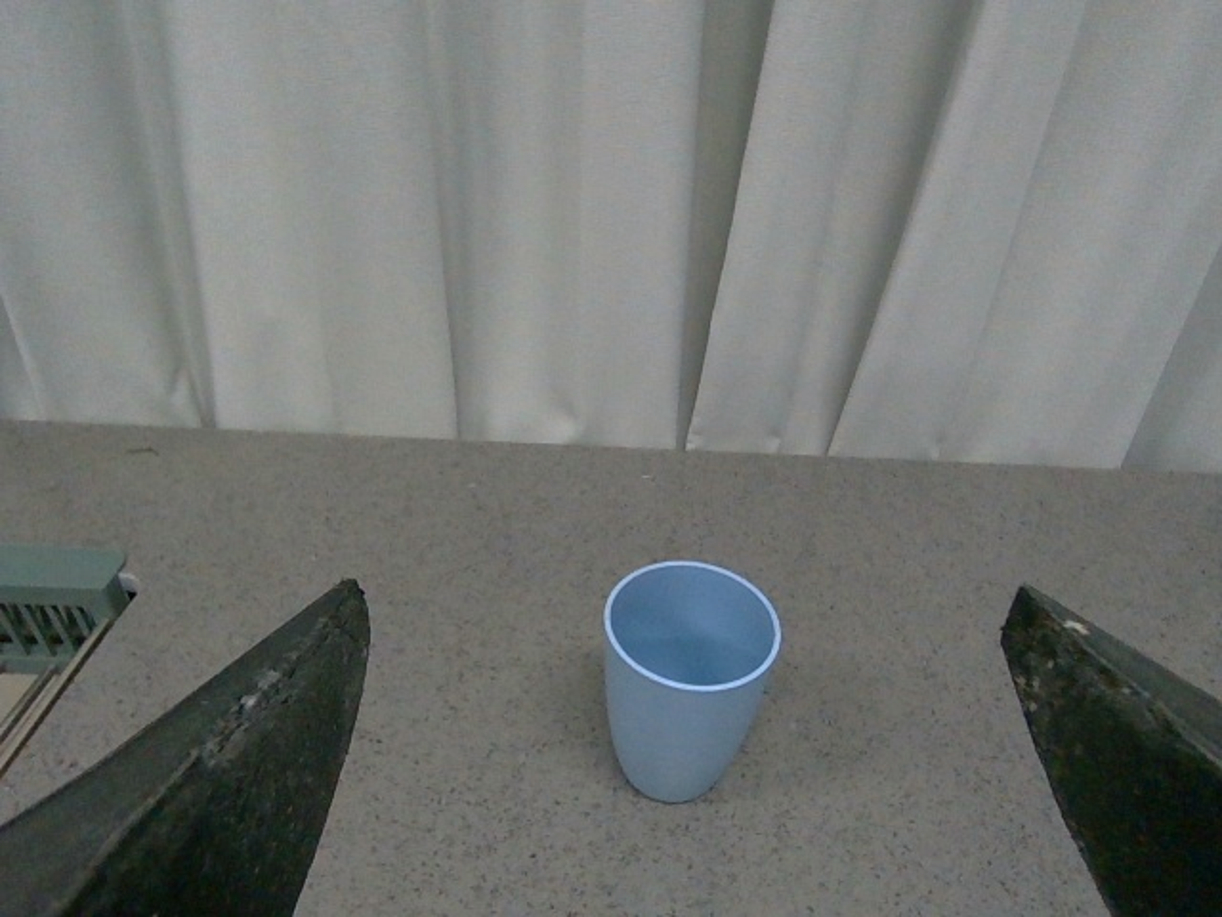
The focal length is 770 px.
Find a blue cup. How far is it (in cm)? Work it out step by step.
Location: (694, 631)
Edges: (692, 562), (692, 797)
Span in pixels = 797 − 562 = 235 px
Actual span ≈ 11.4 cm
Depth = focal length × actual span ÷ span in pixels = 770 × 11.4 ÷ 235 = 37.4 cm
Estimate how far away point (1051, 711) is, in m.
0.089
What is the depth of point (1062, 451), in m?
0.667
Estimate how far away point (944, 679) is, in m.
0.461
